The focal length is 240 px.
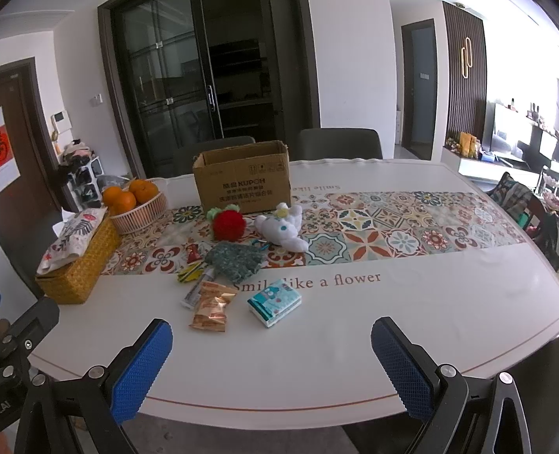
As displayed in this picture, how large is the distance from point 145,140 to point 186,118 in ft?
1.40

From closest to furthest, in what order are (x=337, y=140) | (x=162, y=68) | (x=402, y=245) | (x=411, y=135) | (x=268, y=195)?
(x=402, y=245) < (x=268, y=195) < (x=337, y=140) < (x=162, y=68) < (x=411, y=135)

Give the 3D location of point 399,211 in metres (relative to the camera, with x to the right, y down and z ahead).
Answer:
(0.322, -0.048, 0.593)

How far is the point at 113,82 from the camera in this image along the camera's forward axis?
4.310 ft

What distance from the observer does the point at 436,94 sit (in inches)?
87.08

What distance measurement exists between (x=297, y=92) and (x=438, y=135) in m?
2.02

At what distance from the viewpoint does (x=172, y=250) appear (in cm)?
53.9

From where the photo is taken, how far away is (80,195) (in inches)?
63.40

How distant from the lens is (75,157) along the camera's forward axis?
1.41 meters

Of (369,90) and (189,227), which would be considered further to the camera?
(369,90)

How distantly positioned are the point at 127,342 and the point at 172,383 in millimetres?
129

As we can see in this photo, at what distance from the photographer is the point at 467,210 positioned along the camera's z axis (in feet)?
1.90

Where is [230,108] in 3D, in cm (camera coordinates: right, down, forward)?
(-70.0, -175.4, 319.1)

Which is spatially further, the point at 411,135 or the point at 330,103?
the point at 411,135

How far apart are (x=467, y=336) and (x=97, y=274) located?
31.60 inches

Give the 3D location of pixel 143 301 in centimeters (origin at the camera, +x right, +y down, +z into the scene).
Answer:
(-27.1, 14.3, 41.2)

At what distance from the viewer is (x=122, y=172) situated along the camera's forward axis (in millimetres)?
1763

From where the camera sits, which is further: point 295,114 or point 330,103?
point 295,114

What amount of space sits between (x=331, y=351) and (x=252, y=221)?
15.11 inches

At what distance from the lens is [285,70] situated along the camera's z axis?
1583 mm

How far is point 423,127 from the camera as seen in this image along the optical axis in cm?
301.3

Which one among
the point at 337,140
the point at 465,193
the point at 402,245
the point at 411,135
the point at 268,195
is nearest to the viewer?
the point at 402,245

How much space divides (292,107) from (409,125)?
104.14 inches
